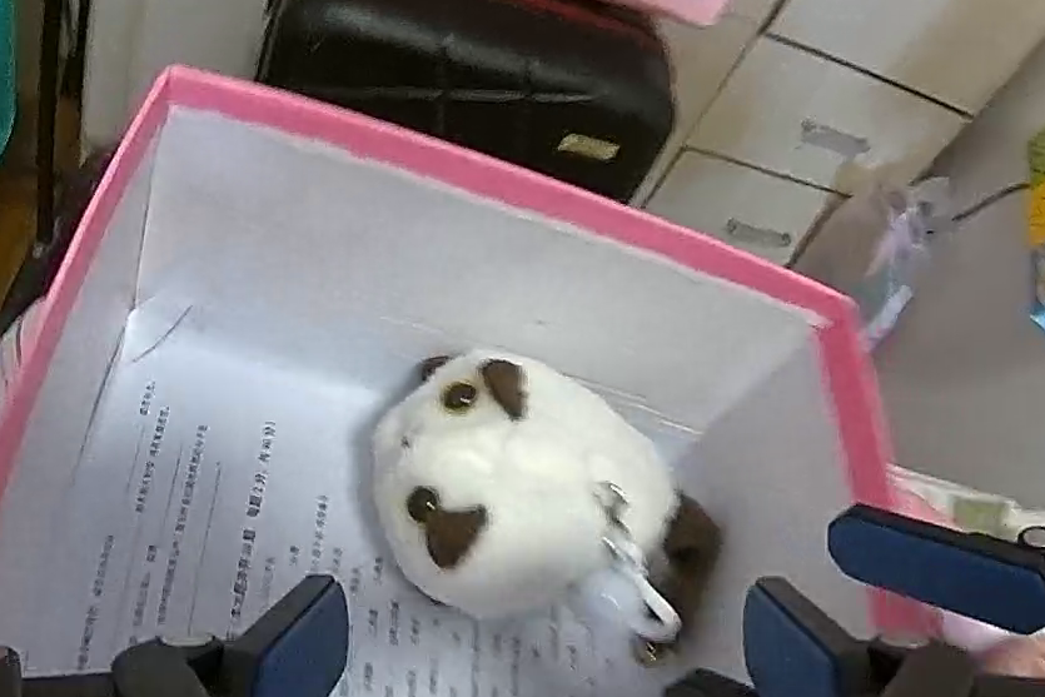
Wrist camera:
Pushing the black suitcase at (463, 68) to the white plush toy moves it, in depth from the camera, closer
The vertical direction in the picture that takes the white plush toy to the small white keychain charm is down.
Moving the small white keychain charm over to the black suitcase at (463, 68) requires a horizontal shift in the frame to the left.
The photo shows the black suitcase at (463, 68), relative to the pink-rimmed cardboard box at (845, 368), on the left.
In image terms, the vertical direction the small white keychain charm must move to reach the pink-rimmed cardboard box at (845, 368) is up.
